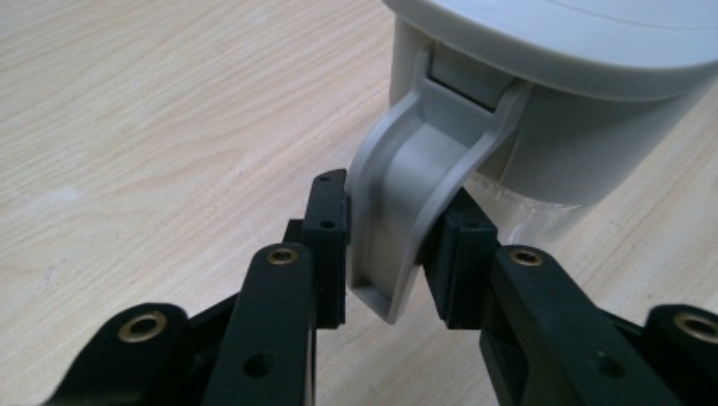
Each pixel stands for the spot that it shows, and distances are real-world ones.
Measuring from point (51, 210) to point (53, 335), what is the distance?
6.6 cm

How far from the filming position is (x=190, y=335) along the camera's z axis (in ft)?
0.207

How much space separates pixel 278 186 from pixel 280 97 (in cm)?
6.5

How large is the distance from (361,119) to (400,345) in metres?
0.122

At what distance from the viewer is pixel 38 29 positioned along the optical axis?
26.1cm

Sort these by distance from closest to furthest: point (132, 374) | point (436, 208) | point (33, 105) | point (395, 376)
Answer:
point (132, 374) → point (436, 208) → point (395, 376) → point (33, 105)

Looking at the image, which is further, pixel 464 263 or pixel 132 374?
pixel 464 263

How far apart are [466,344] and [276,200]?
0.349 ft

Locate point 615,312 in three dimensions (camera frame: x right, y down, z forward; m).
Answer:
(0.104, 0.044, 0.148)

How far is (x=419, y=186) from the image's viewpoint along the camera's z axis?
0.085m

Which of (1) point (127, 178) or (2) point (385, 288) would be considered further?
(1) point (127, 178)

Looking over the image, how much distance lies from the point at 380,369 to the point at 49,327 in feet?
0.449

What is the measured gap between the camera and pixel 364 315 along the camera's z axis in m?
0.149

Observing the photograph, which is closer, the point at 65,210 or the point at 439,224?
the point at 439,224

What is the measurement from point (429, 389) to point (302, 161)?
12.1 centimetres

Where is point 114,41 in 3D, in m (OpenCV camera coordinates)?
(-0.169, -0.112, 0.252)

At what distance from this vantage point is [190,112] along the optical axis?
21.3 centimetres

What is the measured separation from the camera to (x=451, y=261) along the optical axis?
0.083 meters

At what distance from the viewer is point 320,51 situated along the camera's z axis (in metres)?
0.239

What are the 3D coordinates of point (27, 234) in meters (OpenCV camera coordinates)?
(-0.158, 0.015, 0.174)

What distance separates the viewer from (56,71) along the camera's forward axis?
0.237 m

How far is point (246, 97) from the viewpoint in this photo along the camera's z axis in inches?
8.61

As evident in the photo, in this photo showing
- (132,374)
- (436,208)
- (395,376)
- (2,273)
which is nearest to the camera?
(132,374)
